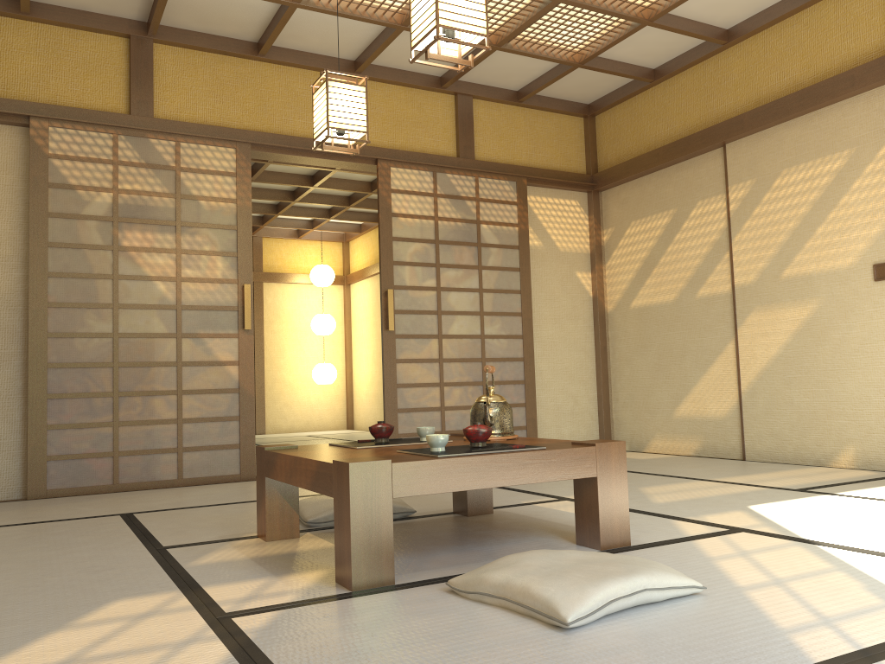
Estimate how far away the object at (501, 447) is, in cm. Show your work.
Edge pixels: (471, 447), (525, 445)
Physical size ≈ 17.3 cm
Size in pixels = √((525 - 471)² + (447 - 445)²) = 54 px
Focal length ≈ 770 px
Depth = focal length · physical size / size in pixels = 770 · 17.3 / 54 = 246.7 cm
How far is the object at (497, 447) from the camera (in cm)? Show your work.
Edge pixels: (471, 447), (524, 445)
Physical size ≈ 17.2 cm
Size in pixels = √((524 - 471)² + (447 - 445)²) = 53 px
Depth = focal length · physical size / size in pixels = 770 · 17.2 / 53 = 249.9 cm
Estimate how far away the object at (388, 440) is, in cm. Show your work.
Edge pixels: (356, 441), (402, 440)
Physical size ≈ 18.6 cm
Size in pixels = √((402 - 356)² + (441 - 440)²) = 46 px
Depth = focal length · physical size / size in pixels = 770 · 18.6 / 46 = 311.3 cm
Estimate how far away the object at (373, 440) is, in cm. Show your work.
Edge pixels: (357, 441), (402, 440)
Physical size ≈ 18.4 cm
Size in pixels = √((402 - 357)² + (441 - 440)²) = 45 px
Depth = focal length · physical size / size in pixels = 770 · 18.4 / 45 = 314.8 cm
